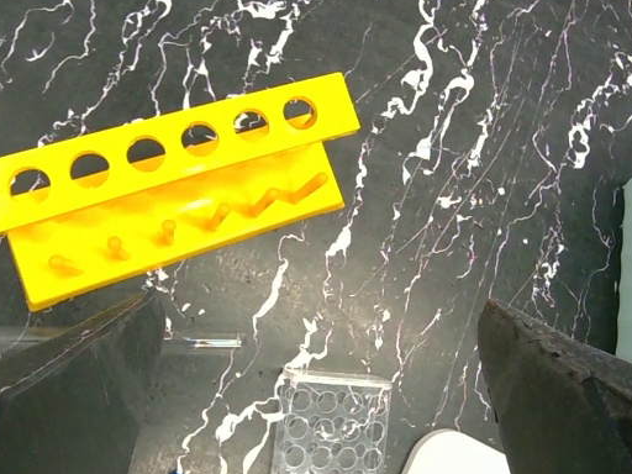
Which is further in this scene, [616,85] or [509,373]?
[616,85]

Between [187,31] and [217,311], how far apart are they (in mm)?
216

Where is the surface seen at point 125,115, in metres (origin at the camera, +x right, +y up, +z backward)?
(-0.140, 0.089, -0.393)

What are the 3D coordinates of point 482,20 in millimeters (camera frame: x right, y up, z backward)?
(151, 196, -482)

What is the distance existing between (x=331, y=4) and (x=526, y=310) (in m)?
0.308

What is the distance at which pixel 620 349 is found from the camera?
0.463 m

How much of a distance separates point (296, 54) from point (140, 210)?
0.177 m

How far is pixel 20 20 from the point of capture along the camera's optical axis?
38.3 cm

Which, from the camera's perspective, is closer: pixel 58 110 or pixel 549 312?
pixel 58 110

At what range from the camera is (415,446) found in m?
0.417

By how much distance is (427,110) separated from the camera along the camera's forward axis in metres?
0.457

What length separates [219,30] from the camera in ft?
1.375

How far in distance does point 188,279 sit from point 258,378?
89 millimetres

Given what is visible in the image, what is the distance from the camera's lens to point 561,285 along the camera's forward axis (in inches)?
18.45

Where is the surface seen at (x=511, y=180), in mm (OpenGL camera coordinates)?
(173, 50, -469)

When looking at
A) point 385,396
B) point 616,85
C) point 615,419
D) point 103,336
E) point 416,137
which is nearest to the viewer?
point 615,419

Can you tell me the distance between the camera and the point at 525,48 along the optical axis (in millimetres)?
490

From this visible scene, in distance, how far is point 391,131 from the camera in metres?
0.445

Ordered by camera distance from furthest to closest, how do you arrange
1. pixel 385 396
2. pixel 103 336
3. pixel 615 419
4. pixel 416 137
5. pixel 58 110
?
pixel 416 137 > pixel 385 396 > pixel 58 110 > pixel 103 336 > pixel 615 419

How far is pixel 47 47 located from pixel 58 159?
0.141 metres

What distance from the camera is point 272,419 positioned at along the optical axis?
0.393 m

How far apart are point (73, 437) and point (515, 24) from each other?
20.13 inches

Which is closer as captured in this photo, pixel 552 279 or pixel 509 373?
pixel 509 373
